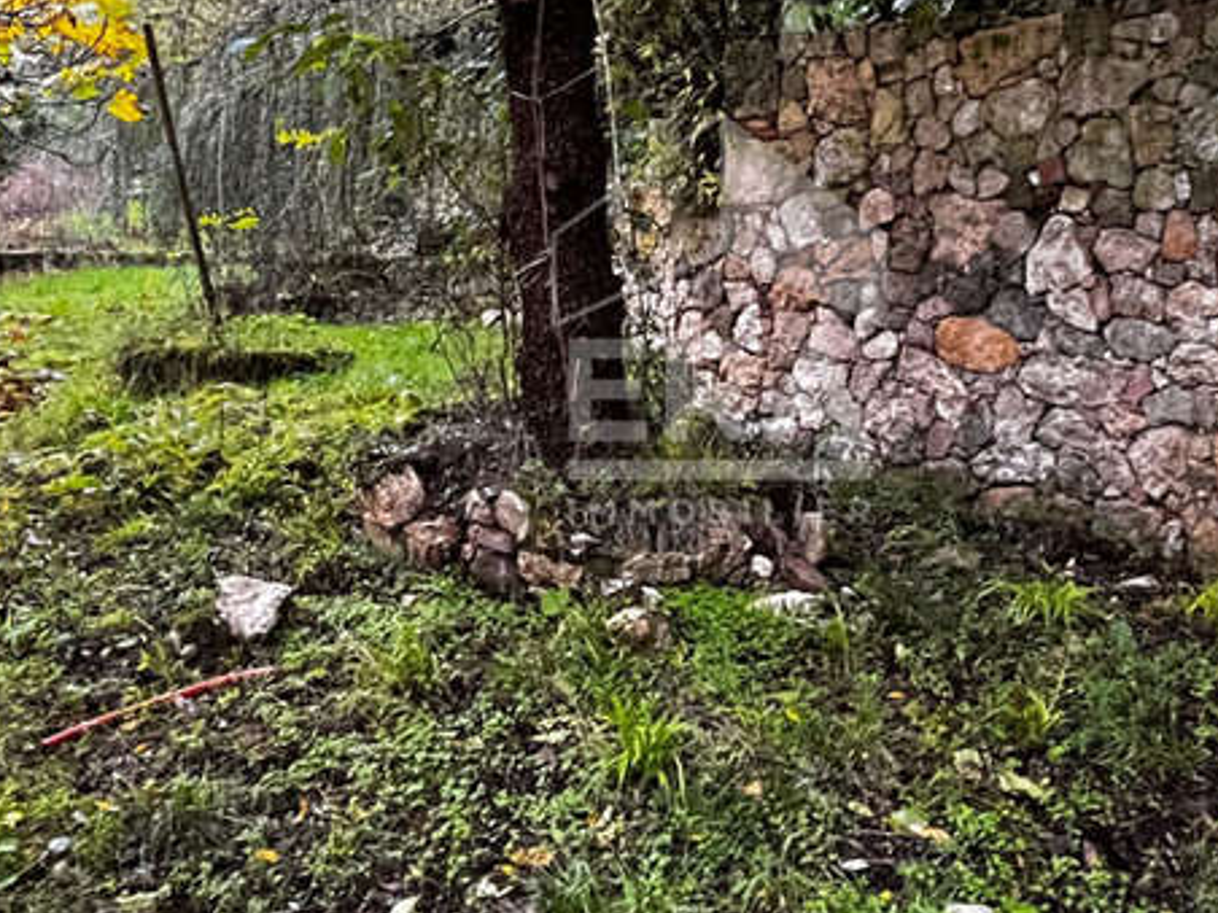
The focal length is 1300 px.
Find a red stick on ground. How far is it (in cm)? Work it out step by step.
Position in the image: (154, 701)
Endpoints: (36, 744), (273, 666)
Size in pixels = √((273 − 36)² + (744 − 666)²) = 250 px
Real size ≈ 45.0 cm
Distance = focal length × real size / size in pixels = 1300 × 45.0 / 250 = 234.0 cm
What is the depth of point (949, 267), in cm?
332.4
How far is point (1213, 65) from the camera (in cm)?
272.0
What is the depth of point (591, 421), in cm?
295.4
